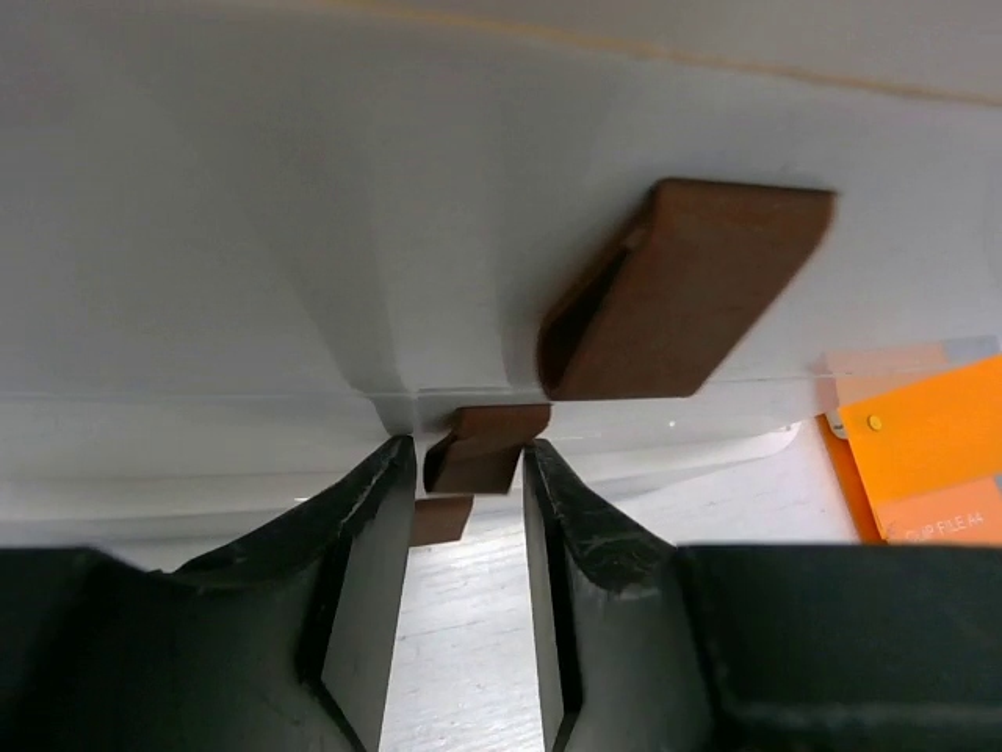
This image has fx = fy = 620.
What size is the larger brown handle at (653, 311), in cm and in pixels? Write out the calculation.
Physical size ≈ 4.2 cm
Endpoints: (577, 401), (762, 185)
Apparent size = √((762 - 577)² + (401 - 185)²) = 284 px
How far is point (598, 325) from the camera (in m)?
0.085
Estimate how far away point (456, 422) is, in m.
0.137
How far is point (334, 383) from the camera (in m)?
0.110
